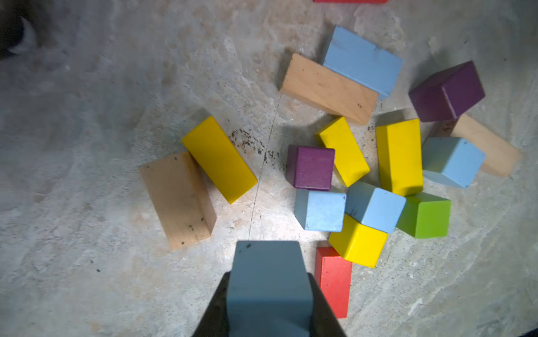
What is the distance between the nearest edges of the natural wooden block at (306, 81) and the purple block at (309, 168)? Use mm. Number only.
27
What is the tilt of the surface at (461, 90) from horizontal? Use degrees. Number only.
1
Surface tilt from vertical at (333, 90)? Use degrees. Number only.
88
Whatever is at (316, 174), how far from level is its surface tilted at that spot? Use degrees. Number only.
1
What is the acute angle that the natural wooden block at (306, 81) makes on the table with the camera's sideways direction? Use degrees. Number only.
20
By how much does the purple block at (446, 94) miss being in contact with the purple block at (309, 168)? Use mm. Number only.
91
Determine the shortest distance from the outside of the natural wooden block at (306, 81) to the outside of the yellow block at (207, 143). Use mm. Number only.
52
